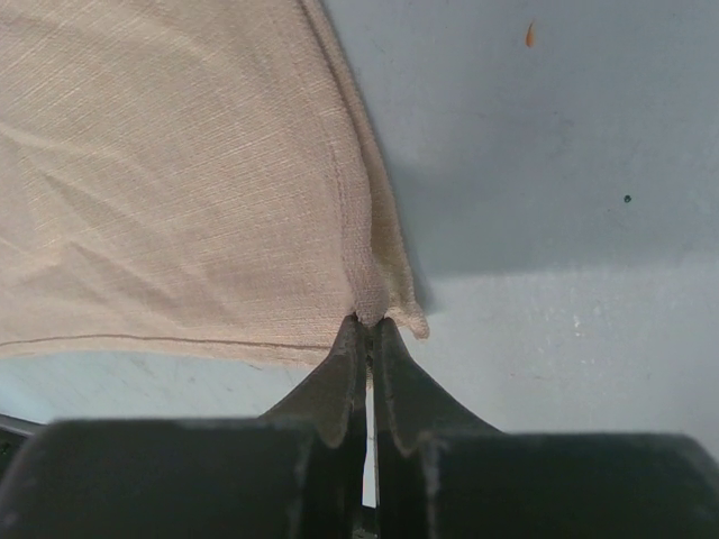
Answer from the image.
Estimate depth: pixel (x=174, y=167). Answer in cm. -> Around 16.8 cm.
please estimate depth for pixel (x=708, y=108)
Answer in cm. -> Around 9.3 cm.
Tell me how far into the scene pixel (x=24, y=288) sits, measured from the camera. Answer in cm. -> Estimated at 28.3 cm.
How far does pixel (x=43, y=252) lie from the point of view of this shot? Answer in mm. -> I'd say 246 mm.
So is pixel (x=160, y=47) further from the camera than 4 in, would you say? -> yep
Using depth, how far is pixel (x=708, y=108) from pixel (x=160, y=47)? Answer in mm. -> Best guess: 139 mm.
